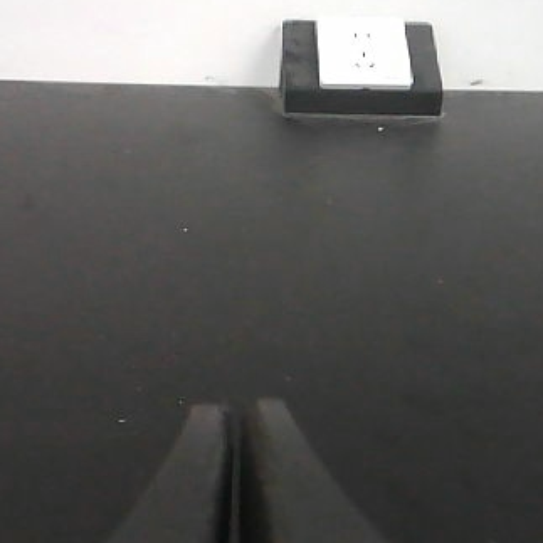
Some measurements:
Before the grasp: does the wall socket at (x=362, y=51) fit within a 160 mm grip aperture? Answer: Yes
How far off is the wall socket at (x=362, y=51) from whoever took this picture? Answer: About 783 mm from the camera.
